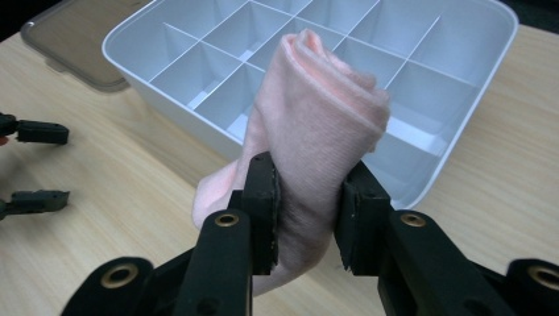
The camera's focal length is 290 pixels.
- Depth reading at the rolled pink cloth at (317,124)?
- Around 7.8 centimeters.
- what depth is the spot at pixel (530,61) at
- Around 31.4 centimeters.
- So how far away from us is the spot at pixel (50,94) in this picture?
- Around 35.4 centimeters.
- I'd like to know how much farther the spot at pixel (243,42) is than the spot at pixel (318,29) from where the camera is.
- Around 5.7 centimeters.
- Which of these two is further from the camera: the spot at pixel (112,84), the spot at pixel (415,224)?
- The spot at pixel (112,84).
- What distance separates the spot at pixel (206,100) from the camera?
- Around 25.4 centimeters.
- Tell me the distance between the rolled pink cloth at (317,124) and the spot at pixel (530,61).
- Around 37.0 centimeters.
